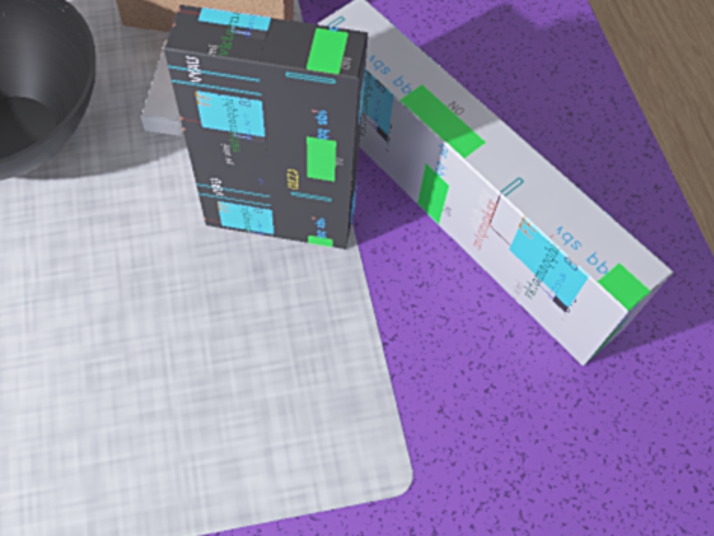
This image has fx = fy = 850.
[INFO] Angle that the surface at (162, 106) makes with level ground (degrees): 0
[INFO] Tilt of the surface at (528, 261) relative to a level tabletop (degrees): 90
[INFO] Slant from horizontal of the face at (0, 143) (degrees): 0
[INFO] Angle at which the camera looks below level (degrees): 64
